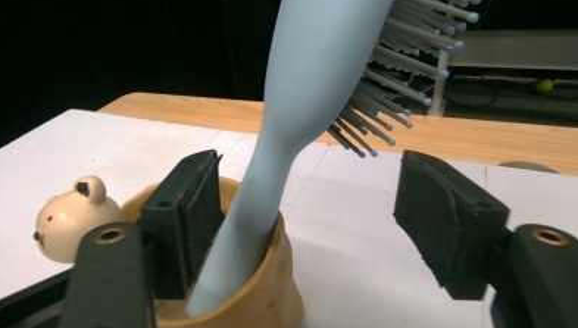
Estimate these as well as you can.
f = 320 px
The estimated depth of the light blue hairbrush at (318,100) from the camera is 7.8 centimeters.
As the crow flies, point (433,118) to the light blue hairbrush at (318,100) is 29.0 centimeters.
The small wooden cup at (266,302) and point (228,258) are 2.0 centimeters apart.
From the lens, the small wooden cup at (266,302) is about 11.0 centimeters away.
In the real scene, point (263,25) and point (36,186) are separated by 115.5 centimeters, point to point.
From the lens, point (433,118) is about 33.0 centimeters away.
